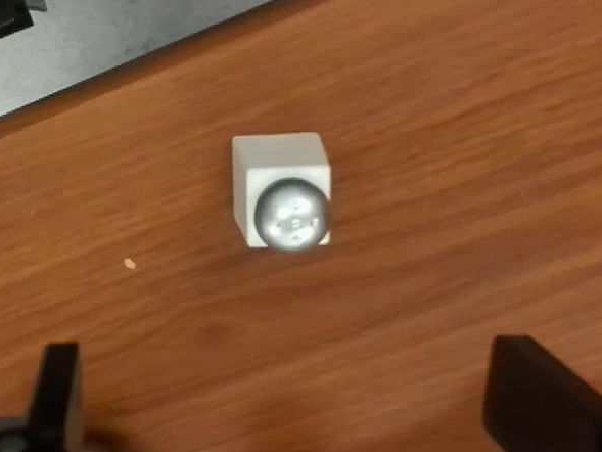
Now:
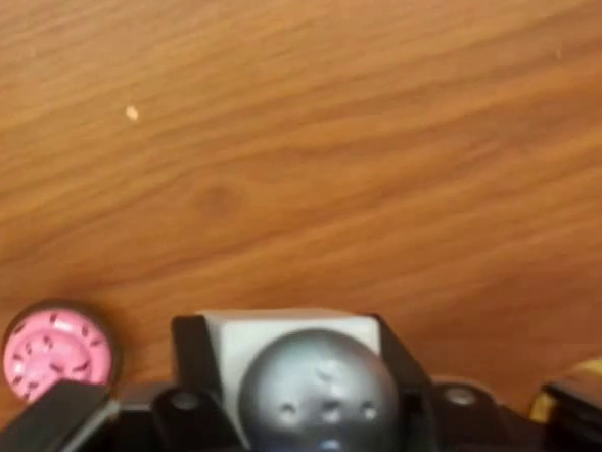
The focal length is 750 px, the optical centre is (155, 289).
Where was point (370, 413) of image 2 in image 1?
moved
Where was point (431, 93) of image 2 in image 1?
[407, 234]
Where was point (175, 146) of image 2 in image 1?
[171, 291]
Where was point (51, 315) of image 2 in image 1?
out of view
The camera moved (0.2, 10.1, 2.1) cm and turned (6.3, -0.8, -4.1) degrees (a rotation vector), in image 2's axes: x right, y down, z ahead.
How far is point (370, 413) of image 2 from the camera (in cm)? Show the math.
In image 1: it moved, so can't triangulate
Depth ≈ 13.6 cm
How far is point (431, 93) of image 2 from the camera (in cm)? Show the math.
In image 1: (407, 234)
Lens distortion: small
Corrected for the turn = (407, 234) rotated by (-6.3, 0.8, 4.1) degrees = (419, 335)
Shift in y = 335 − 93 = 242 px
Pixels from centre = 335 − 289 = 46 px
Depth = (focal length × move down − pixels from centre × move ahead) / shift = (750 × 10.1 − 46 × 2.1) / 242 = (7575 − 96.6) / 242 = 7478.4 / 242 = 30.9 cm
